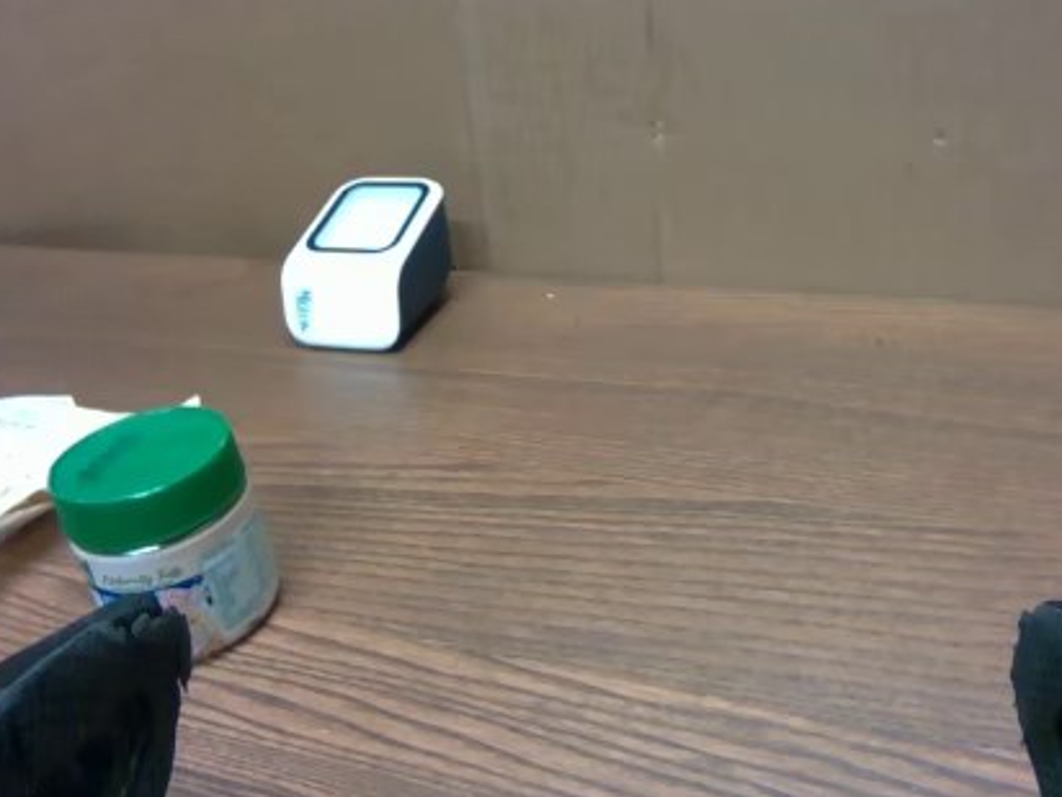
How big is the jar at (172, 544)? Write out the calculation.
Real span ≈ 10.0 cm
Edge pixels: (123, 421), (215, 651)
Apparent span = √((215 − 123)² + (651 − 421)²) = 248 px
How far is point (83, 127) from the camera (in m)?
0.780
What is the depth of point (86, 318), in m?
0.661
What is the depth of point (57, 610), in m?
0.366
